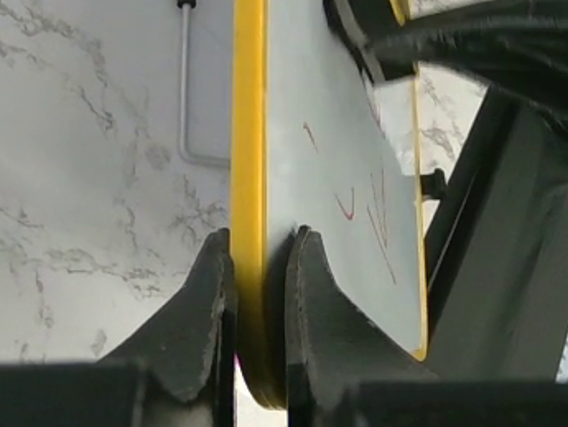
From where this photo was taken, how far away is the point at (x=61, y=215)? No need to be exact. 29 cm
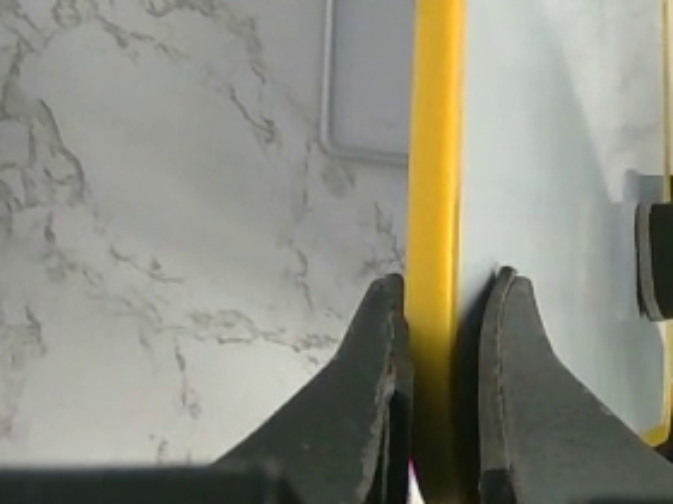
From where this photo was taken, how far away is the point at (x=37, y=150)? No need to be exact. 30 cm
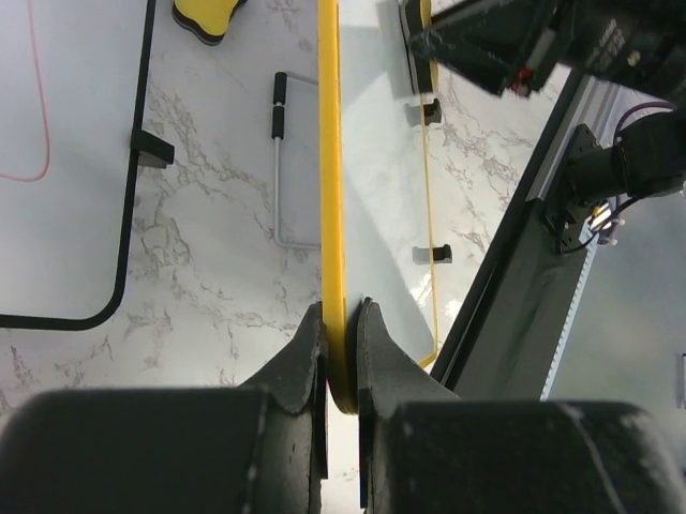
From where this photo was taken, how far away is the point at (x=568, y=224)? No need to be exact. 54 cm
